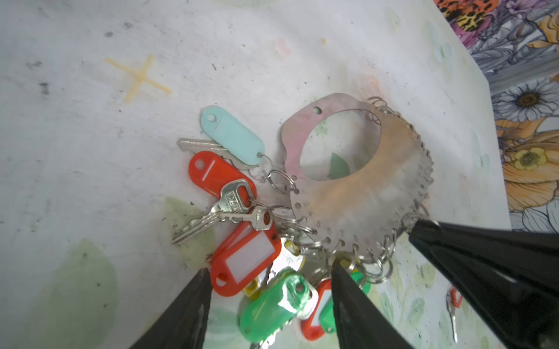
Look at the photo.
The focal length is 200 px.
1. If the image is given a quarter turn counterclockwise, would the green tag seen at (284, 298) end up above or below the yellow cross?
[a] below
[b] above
b
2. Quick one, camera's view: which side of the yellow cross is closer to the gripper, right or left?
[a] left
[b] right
b
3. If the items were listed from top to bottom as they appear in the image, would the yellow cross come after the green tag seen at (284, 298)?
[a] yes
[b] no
b
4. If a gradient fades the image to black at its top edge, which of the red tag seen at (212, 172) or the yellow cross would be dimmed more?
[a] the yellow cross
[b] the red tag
a
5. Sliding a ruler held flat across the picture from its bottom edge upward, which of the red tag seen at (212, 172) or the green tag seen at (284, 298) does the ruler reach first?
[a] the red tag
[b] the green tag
b
